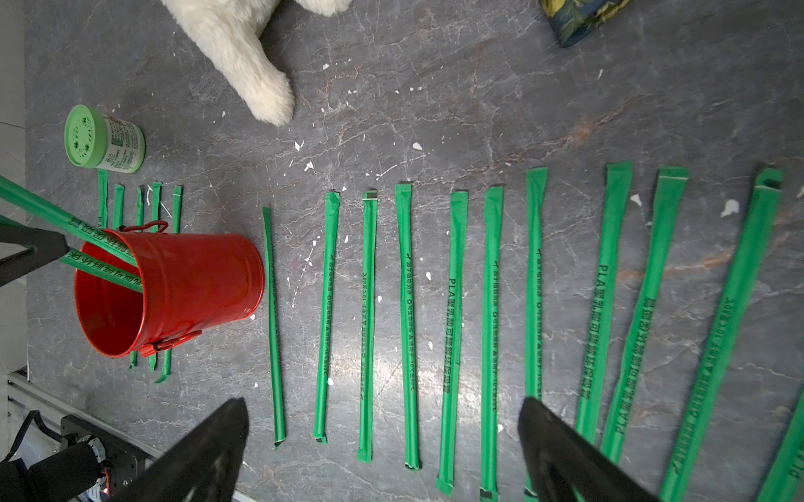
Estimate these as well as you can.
The dark floral cloth and the green-lidded jar: which is further from the camera? The green-lidded jar.
Confirm or deny: the green-lidded jar is wider than 10 centimeters. Answer yes or no. No.
